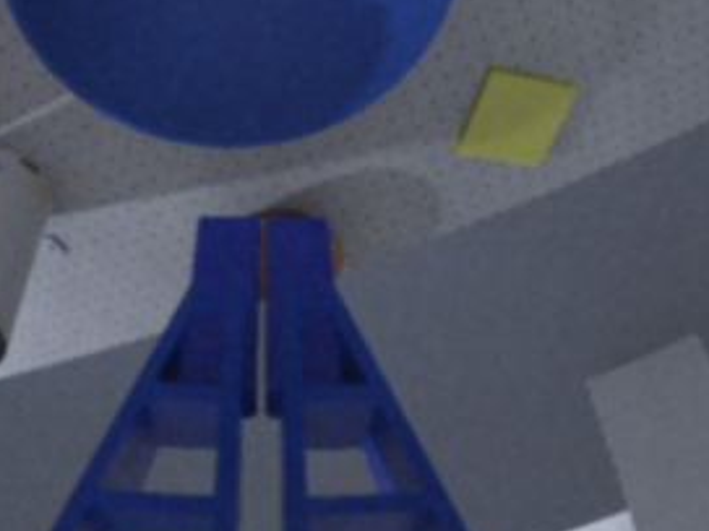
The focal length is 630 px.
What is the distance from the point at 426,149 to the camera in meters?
0.370

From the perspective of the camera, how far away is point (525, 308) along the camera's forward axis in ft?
6.198

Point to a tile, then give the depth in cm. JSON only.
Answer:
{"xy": [514, 115], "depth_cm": 34.9}

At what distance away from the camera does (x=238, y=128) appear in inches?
10.94

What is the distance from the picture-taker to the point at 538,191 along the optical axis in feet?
1.341

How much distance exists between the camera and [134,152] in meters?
0.344

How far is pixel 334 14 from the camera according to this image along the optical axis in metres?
0.276

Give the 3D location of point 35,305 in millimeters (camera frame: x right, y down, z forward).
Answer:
(-238, 38, 437)

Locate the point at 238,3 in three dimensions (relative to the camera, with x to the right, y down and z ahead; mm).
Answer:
(-54, -124, 280)

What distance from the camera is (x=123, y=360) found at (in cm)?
185.8

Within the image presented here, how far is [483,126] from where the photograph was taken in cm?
35.2
